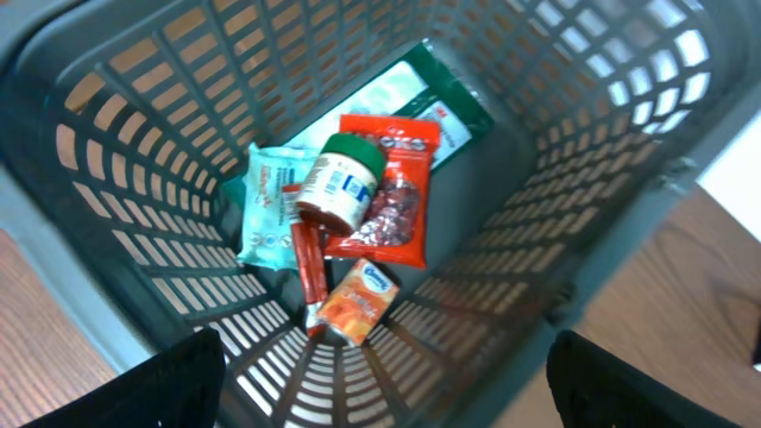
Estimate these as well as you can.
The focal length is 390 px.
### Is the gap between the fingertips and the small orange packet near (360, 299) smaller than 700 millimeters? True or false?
true

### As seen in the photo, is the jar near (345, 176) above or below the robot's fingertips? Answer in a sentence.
The jar near (345, 176) appears above the robot's fingertips in the photo.

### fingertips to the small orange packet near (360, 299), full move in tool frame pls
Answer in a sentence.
Shift 2.3 centimeters to the left, 17.3 centimeters down and 23.8 centimeters forward.

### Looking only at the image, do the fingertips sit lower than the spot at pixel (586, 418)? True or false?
False.

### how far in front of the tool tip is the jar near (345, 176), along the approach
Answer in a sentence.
Along the tool axis, the jar near (345, 176) sits beyond the tool tip by 26.6 centimeters.

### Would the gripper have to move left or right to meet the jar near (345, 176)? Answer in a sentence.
The lateral correction needed for the jar near (345, 176) is to the left.

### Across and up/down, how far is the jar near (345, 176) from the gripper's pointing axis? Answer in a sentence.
Move the gripper 3.6 centimeters to the left and 5.4 centimeters down.

